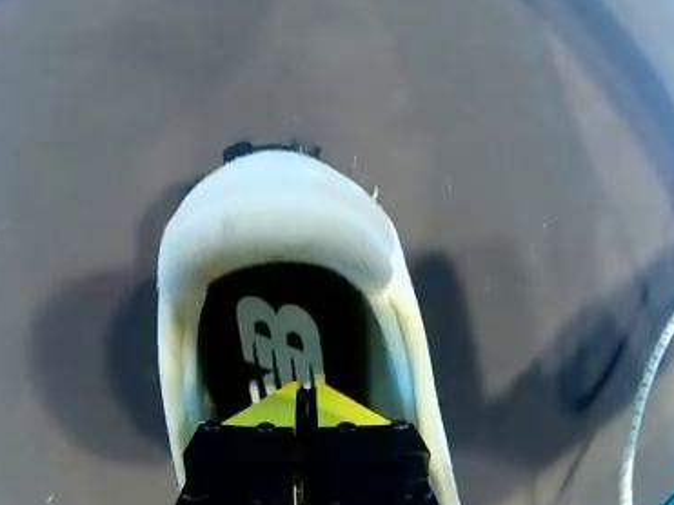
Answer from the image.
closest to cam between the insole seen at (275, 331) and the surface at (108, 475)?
Should be the insole seen at (275, 331).

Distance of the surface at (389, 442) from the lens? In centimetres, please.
8.2 centimetres, roughly.

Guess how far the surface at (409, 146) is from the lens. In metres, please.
It's roughly 0.187 metres from the lens.

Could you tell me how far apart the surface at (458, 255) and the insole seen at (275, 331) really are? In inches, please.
roughly 4.4 inches

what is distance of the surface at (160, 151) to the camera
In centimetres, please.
Approximately 16.5 centimetres.

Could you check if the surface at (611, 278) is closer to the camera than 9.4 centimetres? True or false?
false

